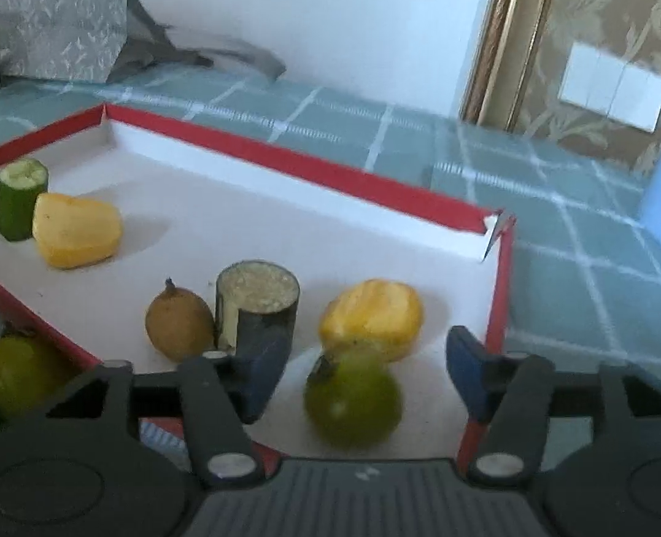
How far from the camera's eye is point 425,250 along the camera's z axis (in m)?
0.280

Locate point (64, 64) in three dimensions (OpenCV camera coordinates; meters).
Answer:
(-0.315, -0.226, 0.429)

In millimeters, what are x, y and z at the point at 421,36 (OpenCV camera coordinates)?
(139, -360, 639)

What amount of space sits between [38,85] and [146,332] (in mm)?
433

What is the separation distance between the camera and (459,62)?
25.65 inches

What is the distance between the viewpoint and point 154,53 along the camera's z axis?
520 millimetres

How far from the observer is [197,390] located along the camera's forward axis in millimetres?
82

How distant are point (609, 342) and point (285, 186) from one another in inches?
9.16

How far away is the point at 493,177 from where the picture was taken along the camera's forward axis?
41.1cm

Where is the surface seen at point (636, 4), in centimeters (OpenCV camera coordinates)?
(43.2, -36.7, 46.2)

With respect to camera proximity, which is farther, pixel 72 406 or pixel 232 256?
pixel 232 256

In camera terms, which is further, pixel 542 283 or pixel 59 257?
pixel 542 283

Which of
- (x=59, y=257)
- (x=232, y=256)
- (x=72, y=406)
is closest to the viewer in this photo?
(x=72, y=406)

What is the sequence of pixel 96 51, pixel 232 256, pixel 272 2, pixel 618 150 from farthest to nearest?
1. pixel 272 2
2. pixel 618 150
3. pixel 96 51
4. pixel 232 256

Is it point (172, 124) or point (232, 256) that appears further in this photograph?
point (172, 124)

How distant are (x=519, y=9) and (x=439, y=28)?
0.151m

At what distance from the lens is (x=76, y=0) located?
1.316 feet

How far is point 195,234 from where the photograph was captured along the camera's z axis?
0.260 meters

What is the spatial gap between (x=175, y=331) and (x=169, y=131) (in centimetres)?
20.0

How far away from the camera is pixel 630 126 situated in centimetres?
56.4

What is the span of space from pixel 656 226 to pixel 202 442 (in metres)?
0.463

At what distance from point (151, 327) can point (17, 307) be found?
59 mm

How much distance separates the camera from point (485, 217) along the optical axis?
269 mm
